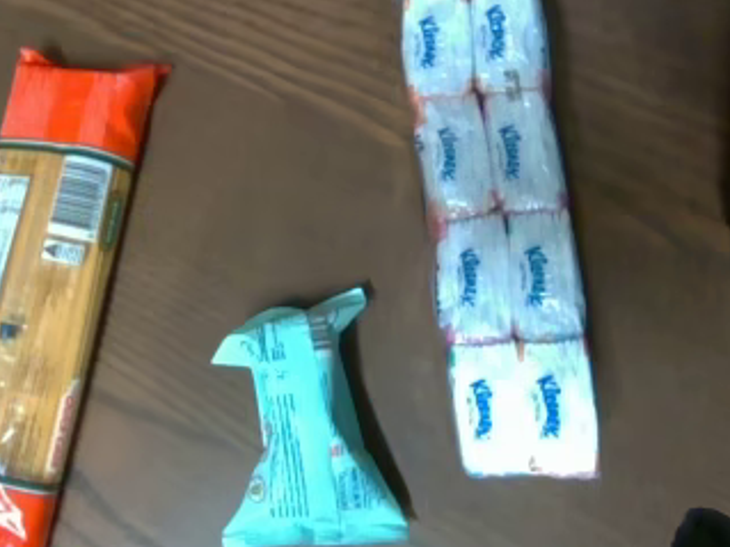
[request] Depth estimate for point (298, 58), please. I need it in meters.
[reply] approx. 0.420 m
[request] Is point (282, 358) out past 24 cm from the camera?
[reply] yep
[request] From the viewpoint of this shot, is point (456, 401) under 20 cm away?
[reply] nope
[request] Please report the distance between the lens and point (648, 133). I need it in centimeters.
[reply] approx. 39.4 cm
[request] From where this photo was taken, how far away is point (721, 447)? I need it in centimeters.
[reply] approx. 36.4 cm
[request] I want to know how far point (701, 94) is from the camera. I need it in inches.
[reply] approx. 15.6 in
